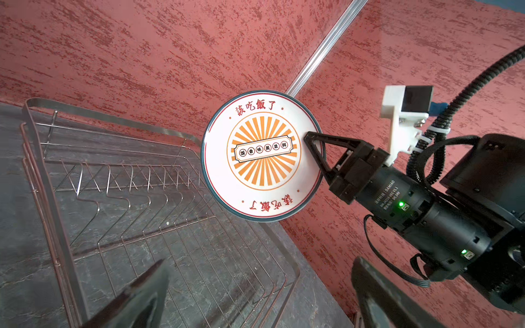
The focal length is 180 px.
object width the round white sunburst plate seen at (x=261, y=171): 162mm
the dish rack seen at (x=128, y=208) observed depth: 339mm
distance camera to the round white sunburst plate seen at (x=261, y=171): 275mm
